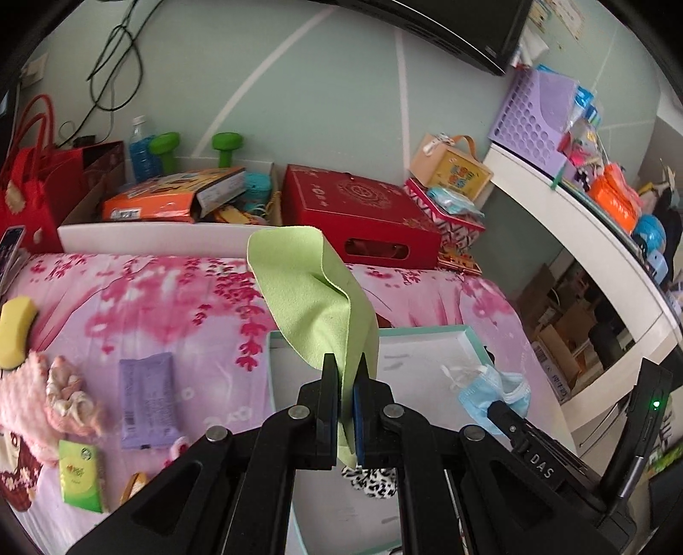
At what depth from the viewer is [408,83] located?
19.50 inches

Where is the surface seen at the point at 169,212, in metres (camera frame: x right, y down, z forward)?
(-0.248, -0.118, 0.310)

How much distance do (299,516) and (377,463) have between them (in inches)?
6.97

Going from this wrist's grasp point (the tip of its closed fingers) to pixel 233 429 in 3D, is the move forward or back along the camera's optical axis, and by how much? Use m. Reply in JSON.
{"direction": "forward", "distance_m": 0.075}

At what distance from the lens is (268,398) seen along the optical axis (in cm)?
24.1

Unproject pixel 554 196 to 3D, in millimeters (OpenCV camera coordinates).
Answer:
(525, -240, 450)

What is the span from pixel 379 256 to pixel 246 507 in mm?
515

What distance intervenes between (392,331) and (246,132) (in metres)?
0.552

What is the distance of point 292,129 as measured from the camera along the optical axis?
53.7 centimetres

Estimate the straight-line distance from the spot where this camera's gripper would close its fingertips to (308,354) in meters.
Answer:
0.024

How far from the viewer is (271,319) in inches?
12.16

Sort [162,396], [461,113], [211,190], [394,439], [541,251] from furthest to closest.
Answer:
[541,251]
[461,113]
[211,190]
[162,396]
[394,439]

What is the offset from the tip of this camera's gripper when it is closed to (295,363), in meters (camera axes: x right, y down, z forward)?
(-0.049, 0.041, 0.146)

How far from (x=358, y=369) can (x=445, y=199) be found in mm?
603

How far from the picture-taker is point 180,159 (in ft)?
1.620

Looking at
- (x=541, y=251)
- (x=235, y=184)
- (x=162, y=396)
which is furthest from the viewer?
(x=541, y=251)

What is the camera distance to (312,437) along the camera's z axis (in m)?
0.072

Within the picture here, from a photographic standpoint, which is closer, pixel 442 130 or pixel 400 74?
pixel 400 74

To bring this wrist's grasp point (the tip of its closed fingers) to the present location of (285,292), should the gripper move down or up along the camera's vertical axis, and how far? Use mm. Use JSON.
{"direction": "up", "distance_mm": 35}

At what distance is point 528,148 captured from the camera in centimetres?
49.3

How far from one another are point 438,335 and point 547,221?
459 millimetres

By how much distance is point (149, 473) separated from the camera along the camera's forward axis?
141 millimetres

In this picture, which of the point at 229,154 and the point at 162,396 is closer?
the point at 162,396

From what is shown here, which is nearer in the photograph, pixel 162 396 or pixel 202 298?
pixel 162 396

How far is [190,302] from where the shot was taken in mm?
285

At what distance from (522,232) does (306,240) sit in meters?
1.325

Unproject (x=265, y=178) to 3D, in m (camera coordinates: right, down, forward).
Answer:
(-0.171, -0.265, 0.544)
